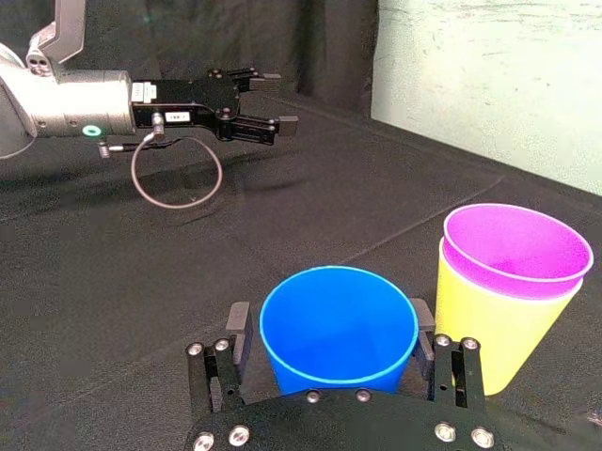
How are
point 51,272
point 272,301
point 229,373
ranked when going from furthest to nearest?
point 51,272, point 272,301, point 229,373

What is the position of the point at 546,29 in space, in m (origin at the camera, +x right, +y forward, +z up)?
(0.404, 0.613, 0.338)

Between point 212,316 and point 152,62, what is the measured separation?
610 mm

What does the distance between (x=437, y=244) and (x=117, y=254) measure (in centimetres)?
28.5

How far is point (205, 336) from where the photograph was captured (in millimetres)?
248

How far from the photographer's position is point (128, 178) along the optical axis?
45.9 centimetres

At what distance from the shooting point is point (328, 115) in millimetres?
661

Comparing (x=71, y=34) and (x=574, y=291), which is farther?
(x=71, y=34)

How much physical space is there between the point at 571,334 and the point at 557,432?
0.256 ft

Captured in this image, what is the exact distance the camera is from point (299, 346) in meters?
0.188

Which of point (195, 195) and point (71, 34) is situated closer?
point (71, 34)

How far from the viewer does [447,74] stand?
0.794m

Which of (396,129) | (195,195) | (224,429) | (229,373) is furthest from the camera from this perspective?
(396,129)

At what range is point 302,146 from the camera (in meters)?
0.536

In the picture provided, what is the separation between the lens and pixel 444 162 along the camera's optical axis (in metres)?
0.478

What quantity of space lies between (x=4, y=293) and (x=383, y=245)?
310 mm

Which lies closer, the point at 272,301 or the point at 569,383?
the point at 272,301

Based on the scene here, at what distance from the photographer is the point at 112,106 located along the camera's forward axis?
314 mm

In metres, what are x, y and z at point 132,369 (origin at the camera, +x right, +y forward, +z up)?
(-0.106, 0.227, -0.085)

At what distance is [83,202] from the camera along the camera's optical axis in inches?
16.10

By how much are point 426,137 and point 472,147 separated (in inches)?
12.19

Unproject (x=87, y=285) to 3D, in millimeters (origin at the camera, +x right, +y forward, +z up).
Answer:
(-173, 294, -43)

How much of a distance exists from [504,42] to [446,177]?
0.416 meters
